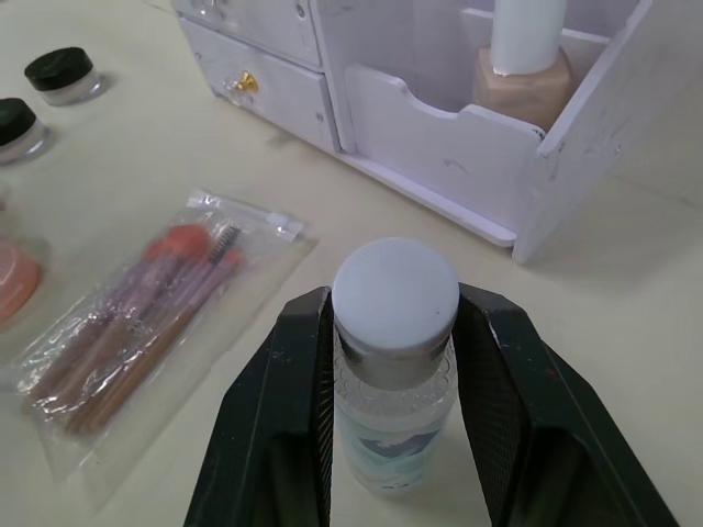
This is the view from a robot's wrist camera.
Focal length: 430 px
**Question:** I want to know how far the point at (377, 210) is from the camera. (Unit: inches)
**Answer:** 9.4 in from the camera.

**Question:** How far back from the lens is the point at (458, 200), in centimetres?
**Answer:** Depth: 20.9 cm.

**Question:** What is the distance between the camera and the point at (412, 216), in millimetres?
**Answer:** The depth is 231 mm.

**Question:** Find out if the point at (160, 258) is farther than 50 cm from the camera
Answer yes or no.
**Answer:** no

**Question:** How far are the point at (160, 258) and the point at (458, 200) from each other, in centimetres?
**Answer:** approx 15.9 cm

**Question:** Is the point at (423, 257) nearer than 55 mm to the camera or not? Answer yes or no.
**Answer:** no

